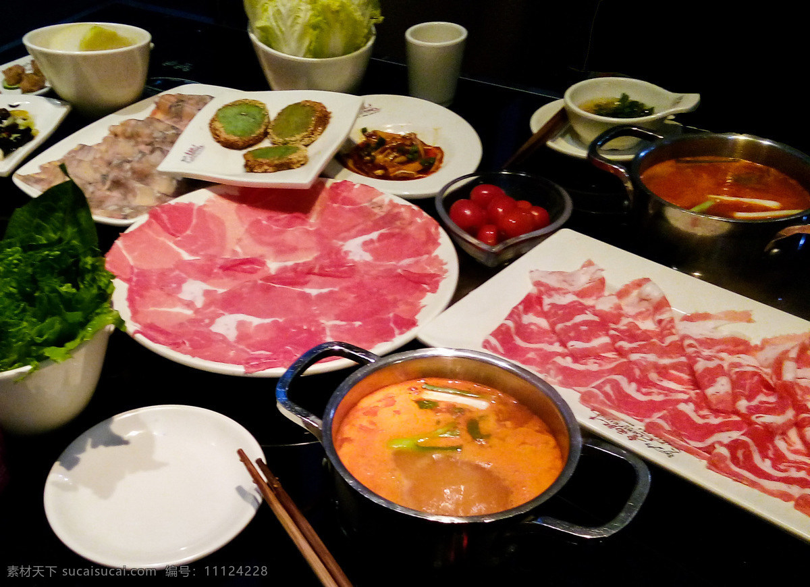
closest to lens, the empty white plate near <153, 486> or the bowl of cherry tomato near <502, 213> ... The empty white plate
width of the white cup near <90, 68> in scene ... 148 millimeters
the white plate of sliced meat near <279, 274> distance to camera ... 725 millimeters
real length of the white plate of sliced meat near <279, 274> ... 303 millimeters
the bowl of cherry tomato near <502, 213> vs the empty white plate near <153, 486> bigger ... The empty white plate
